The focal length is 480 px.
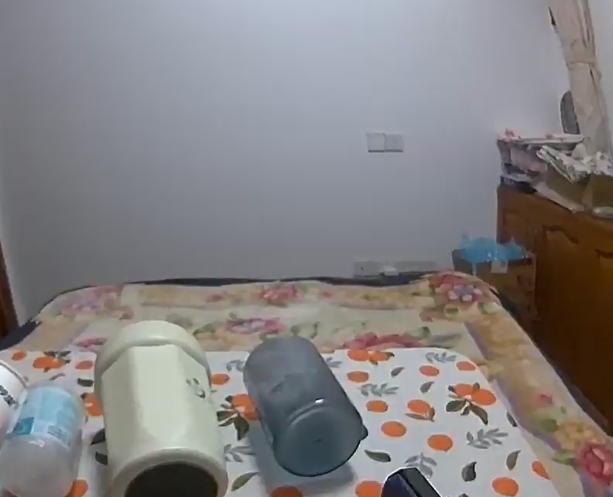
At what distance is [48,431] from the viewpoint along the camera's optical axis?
0.256 meters

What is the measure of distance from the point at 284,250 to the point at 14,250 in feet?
4.688

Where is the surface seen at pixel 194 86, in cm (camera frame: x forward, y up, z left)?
(209.2, 76.9, 47.9)

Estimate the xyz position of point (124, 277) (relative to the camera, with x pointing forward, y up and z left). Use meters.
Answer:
(2.280, -0.137, 0.916)

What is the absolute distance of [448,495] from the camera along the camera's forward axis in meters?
0.282

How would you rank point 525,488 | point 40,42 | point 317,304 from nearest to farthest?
point 525,488
point 317,304
point 40,42

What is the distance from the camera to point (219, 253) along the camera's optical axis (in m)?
2.292

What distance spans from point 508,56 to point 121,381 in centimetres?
246.9

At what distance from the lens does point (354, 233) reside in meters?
2.317

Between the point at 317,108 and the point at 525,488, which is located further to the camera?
the point at 317,108

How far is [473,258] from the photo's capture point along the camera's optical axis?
6.375ft

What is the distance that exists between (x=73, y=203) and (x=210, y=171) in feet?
2.329

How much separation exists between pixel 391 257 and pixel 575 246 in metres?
0.968

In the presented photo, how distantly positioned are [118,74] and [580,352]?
2.284 metres

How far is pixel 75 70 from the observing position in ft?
6.596

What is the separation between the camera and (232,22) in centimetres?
203.3

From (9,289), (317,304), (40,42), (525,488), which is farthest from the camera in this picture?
(9,289)

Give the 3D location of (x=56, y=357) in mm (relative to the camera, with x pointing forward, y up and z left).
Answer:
(464, -117, 274)

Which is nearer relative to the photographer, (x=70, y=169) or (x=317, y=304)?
(x=317, y=304)

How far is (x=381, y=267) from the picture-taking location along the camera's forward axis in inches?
93.26

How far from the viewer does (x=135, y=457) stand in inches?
8.76

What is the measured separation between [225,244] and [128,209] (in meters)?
0.507
